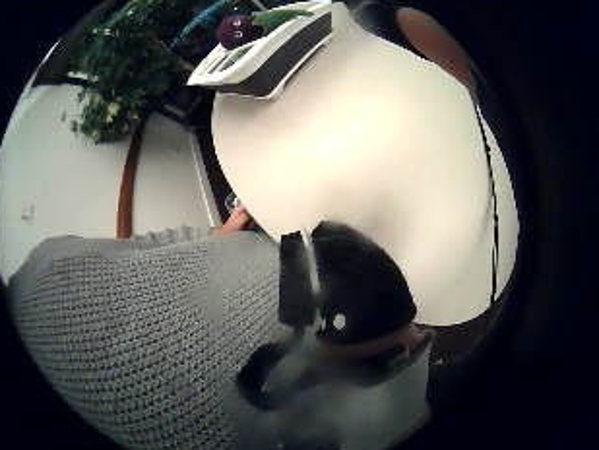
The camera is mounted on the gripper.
- Is the distance from the camera to point (349, 218) smaller than the distance from the camera to point (270, 101)?
A. Yes
B. No
- A. Yes
- depth of point (245, 86)
A. 329 mm
B. 1071 mm
C. 182 mm
D. 593 mm
- C. 182 mm
- Estimate the camera's range to point (336, 218).
A. 283 mm
B. 195 mm
- B. 195 mm
- If I drew a straight line from point (245, 86) to point (336, 218), how long would it be?
A. 106 mm
B. 264 mm
C. 167 mm
- B. 264 mm
